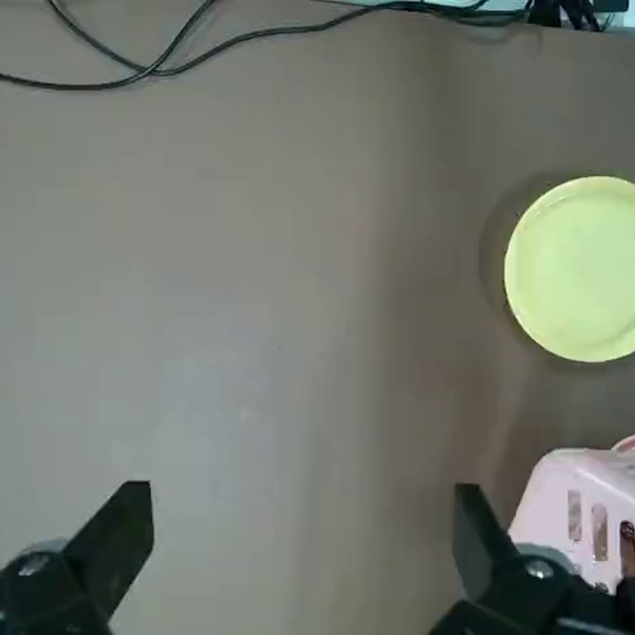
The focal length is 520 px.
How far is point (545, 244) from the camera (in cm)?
52.6
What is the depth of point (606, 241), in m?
0.527
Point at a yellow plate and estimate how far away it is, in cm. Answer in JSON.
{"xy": [595, 269], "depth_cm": 52.9}
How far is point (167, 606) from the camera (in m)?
0.546
